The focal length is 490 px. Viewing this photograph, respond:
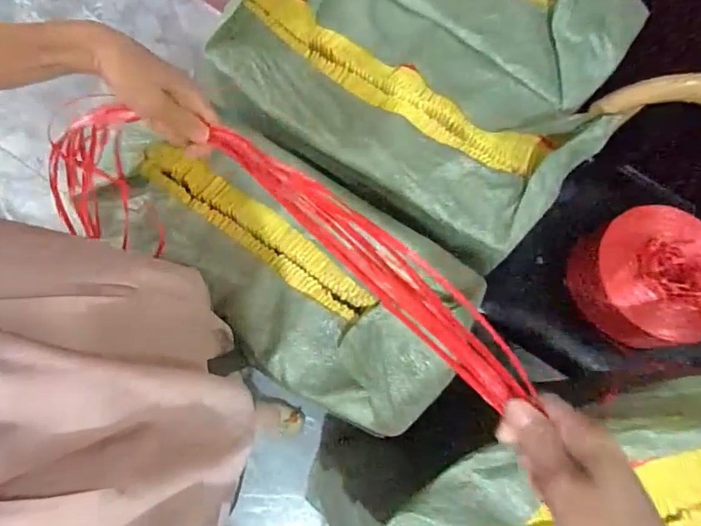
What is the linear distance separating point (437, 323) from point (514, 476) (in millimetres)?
336

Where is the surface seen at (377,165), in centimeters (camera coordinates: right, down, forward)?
(3.5, -13.0, 66.3)

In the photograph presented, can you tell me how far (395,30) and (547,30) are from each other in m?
0.213

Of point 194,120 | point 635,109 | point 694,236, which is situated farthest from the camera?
point 694,236

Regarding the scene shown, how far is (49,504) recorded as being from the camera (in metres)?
0.183

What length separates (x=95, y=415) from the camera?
0.223m

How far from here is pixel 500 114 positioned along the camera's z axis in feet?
2.307

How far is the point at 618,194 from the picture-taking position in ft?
3.185

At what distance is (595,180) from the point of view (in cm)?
98.9

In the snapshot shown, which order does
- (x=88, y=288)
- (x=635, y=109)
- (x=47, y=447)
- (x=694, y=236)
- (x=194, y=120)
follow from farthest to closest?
1. (x=694, y=236)
2. (x=635, y=109)
3. (x=194, y=120)
4. (x=88, y=288)
5. (x=47, y=447)

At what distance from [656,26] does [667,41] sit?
0.031 metres

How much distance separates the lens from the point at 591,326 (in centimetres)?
97.9

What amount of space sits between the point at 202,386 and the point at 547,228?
88.7 centimetres

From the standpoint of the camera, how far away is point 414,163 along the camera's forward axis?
66.1 centimetres

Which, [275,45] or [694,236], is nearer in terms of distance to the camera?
[275,45]

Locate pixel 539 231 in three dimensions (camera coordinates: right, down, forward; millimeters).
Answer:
(385, -65, 1035)

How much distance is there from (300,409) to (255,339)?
29.78 inches

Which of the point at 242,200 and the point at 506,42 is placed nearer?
the point at 242,200

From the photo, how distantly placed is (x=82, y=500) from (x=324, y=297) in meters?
0.445

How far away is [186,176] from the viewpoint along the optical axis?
65.0 cm

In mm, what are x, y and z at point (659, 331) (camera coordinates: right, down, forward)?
(543, 122, 908)

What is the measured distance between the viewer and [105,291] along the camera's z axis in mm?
256
